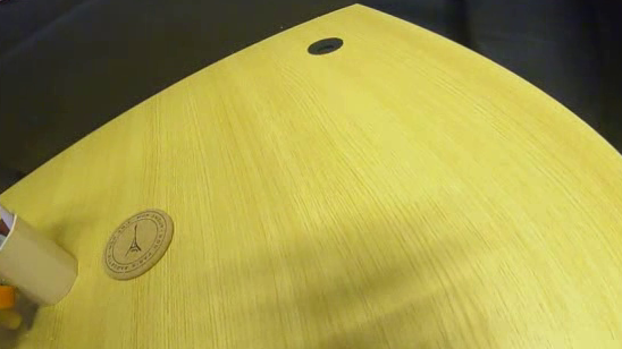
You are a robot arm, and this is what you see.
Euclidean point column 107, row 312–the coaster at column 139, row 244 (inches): 3.4
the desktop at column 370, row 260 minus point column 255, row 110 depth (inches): -7.8
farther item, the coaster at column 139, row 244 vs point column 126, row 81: point column 126, row 81
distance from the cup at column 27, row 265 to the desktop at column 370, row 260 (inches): 12.4
